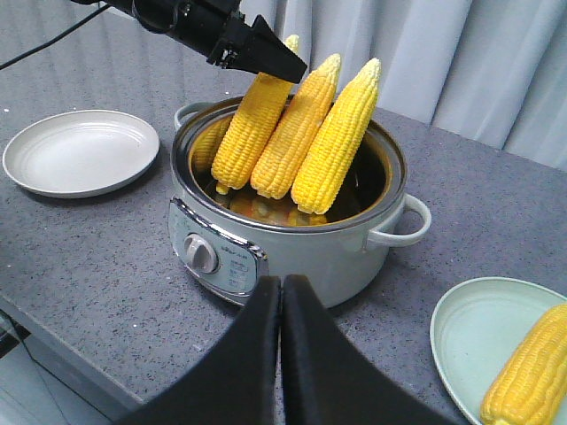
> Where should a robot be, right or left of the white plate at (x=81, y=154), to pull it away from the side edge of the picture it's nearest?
Right
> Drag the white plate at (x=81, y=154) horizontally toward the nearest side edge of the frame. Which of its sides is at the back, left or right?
Right
